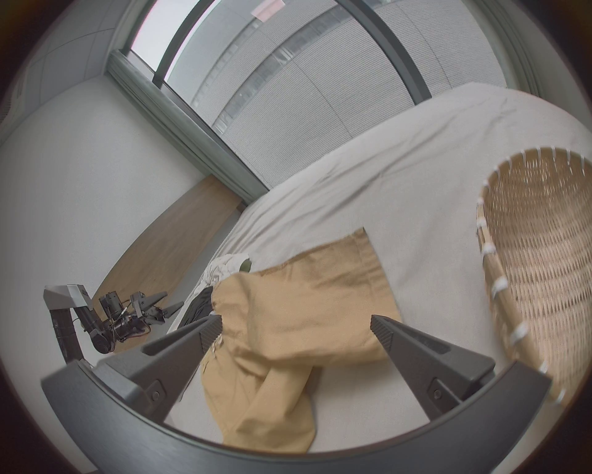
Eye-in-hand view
Along the viewing direction, how far away is the point at (213, 138) (centimetres)? Roughly is fine. Answer in JSON. -> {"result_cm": 111}
Is the point at (363, 238) located more distant from the camera compared to the point at (319, 252)? Answer in JSON. -> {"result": false}
I want to know how far the point at (234, 262) is from the camera. Report lengths in centimetres. Roughly is fine. Answer in JSON. -> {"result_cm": 58}
In this picture, how far from the camera is the point at (315, 302) (centimetres)? Roughly is fine. Answer in JSON. -> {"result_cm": 23}
I need to know which of the point at (199, 132) and the point at (273, 229) is farther from the camera. Answer in JSON. -> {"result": "point at (199, 132)"}
